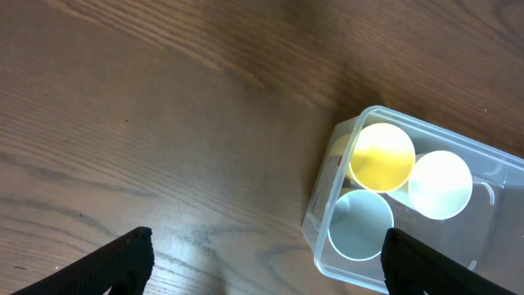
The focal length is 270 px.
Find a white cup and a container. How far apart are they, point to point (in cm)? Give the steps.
White cup: pixel (435, 192), depth ≈ 29.0 cm
Container: pixel (477, 238), depth ≈ 40.4 cm
Difference across the image ≈ 16.5 cm
Depth difference = 40.4 − 29.0 = 11.4 cm
Total distance = √(difference across the image² + depth difference²) = √(16.5² + 11.4²) = 20.1 cm
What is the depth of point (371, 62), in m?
0.379
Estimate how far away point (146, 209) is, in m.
0.340
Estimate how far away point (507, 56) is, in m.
0.408
